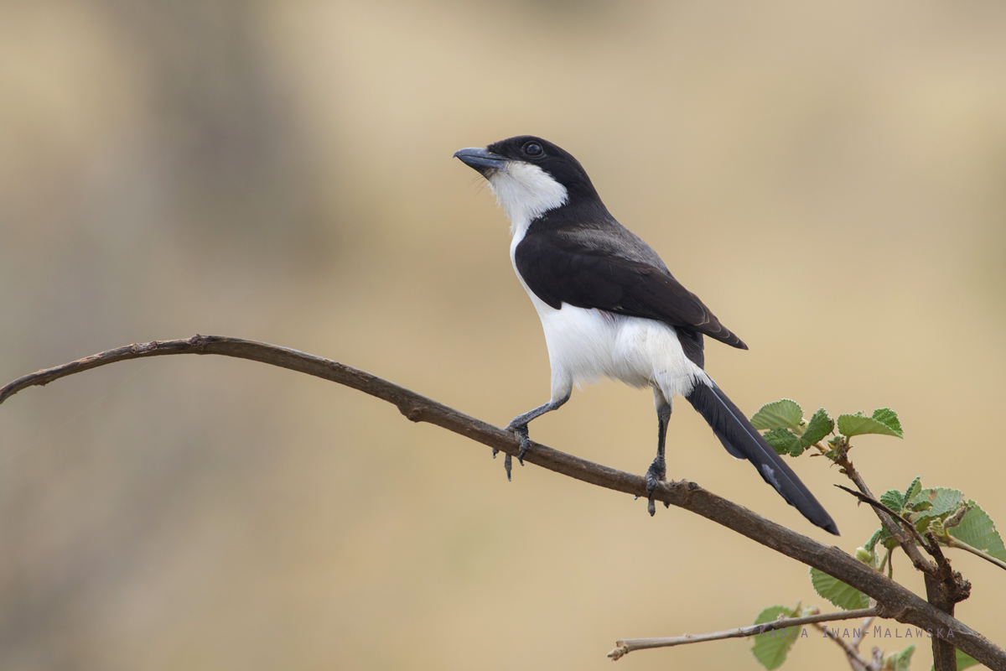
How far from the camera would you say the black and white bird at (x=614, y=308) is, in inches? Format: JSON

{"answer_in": 14.1}

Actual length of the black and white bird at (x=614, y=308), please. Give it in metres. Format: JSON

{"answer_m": 0.200}

